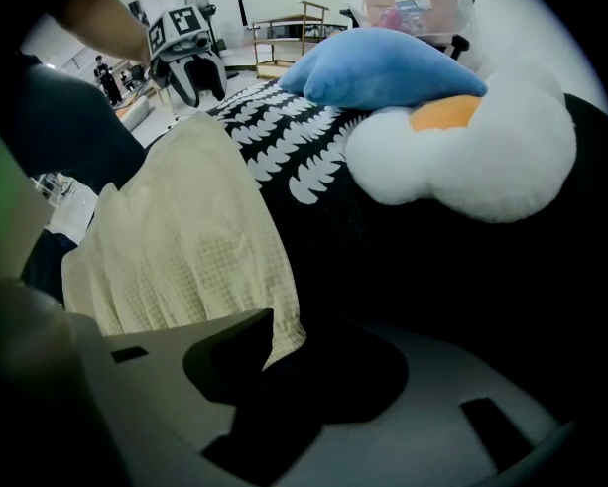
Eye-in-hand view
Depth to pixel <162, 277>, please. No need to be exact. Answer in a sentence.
Relative to the camera, pixel <162, 277> sits at a depth of 5 inches.

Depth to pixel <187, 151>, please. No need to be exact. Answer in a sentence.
Relative to the camera, pixel <187, 151> sits at a depth of 6 inches.

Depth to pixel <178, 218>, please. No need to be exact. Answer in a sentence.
Relative to the camera, pixel <178, 218> sits at a depth of 5 inches.

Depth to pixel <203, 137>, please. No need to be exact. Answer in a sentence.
Relative to the camera, pixel <203, 137> sits at a depth of 7 inches.

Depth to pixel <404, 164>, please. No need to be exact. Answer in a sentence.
Relative to the camera, pixel <404, 164> sits at a depth of 5 inches.

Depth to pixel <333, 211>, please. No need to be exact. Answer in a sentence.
Relative to the camera, pixel <333, 211> sits at a depth of 6 inches.

